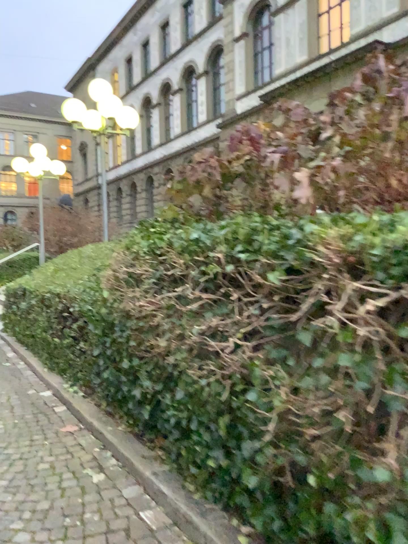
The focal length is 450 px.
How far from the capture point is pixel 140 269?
10.7 feet

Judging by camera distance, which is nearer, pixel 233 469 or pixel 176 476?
pixel 233 469

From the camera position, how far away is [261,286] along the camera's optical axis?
2336 millimetres

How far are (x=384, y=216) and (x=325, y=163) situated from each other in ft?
3.37

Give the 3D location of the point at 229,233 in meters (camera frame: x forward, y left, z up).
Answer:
(2.51, -0.15, 0.18)

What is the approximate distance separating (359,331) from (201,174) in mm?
1836

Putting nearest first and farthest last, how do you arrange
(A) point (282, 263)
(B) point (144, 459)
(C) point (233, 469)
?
1. (A) point (282, 263)
2. (C) point (233, 469)
3. (B) point (144, 459)

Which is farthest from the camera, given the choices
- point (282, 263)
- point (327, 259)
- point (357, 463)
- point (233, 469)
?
point (233, 469)

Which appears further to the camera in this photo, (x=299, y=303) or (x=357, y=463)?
(x=299, y=303)

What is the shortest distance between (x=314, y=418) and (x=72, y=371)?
330cm

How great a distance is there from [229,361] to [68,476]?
1.55 m

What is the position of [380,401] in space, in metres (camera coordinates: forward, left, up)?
(1.90, -0.75, -0.57)

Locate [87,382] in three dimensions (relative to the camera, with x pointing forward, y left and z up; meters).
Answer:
(4.28, 1.10, -1.11)

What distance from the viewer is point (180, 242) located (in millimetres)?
2809

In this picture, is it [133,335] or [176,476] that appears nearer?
[176,476]

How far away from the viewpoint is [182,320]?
2727 mm

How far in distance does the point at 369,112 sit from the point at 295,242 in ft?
3.67

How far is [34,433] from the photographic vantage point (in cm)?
357

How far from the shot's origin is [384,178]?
2.52 m

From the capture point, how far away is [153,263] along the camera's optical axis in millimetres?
3143

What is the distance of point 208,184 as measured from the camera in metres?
3.44

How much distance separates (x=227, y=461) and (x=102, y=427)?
5.26 ft

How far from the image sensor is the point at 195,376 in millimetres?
2486
